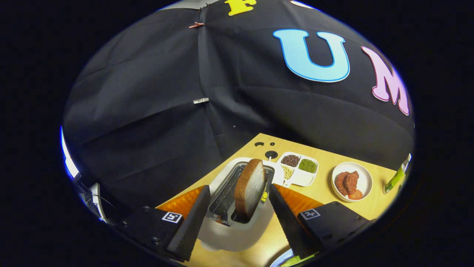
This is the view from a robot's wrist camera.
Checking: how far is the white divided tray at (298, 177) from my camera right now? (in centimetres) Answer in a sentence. The white divided tray at (298, 177) has a depth from the camera of 35.0 cm.
